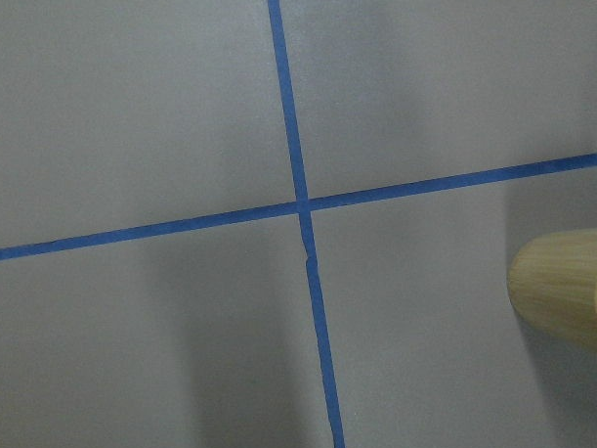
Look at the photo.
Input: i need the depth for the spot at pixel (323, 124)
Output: 378 millimetres.
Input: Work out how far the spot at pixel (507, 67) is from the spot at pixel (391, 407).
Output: 292 millimetres.
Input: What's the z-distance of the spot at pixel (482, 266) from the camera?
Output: 364 millimetres.
